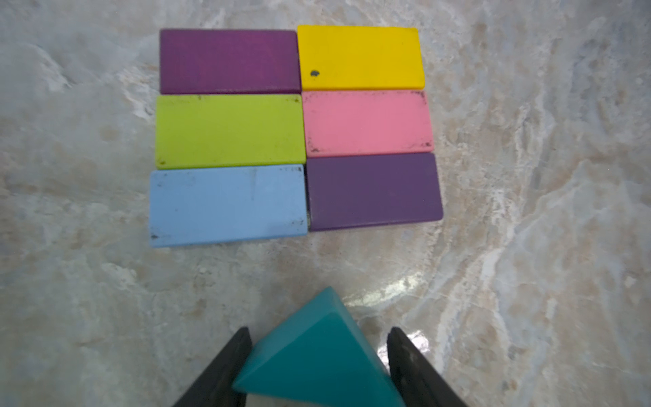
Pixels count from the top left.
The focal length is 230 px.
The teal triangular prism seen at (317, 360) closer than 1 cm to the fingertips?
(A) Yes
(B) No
B
